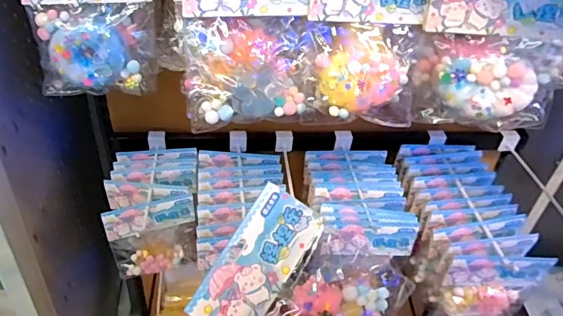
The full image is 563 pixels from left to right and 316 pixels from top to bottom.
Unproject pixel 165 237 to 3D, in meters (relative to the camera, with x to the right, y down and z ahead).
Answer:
(-0.180, 0.122, 0.693)

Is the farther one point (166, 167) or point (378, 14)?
point (166, 167)

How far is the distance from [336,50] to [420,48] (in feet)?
0.351

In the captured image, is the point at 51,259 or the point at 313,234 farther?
the point at 51,259

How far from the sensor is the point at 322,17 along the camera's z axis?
42.5 centimetres

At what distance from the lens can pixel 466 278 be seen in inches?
25.03

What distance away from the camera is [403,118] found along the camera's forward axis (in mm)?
492

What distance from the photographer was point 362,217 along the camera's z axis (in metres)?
0.643

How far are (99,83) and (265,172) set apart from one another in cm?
30.3

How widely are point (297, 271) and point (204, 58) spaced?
210 millimetres

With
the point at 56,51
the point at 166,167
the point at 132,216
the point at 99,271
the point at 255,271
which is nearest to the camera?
the point at 255,271

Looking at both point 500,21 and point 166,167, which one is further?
point 166,167

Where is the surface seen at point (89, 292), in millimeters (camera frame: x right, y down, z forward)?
(-393, 274, 913)

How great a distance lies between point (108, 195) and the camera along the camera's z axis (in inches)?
25.77

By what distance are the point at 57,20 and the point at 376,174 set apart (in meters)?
0.487

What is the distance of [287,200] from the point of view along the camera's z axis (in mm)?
395

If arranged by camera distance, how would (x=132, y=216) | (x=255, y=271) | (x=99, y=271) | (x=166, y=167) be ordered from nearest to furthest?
(x=255, y=271) < (x=132, y=216) < (x=166, y=167) < (x=99, y=271)

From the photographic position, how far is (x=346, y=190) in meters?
0.681

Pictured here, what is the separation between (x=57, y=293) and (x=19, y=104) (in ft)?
1.065

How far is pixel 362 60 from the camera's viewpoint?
0.451m

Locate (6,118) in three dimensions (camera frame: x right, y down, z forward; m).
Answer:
(-0.345, -0.050, 0.539)

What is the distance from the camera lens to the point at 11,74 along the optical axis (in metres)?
0.564

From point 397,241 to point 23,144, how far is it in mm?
525
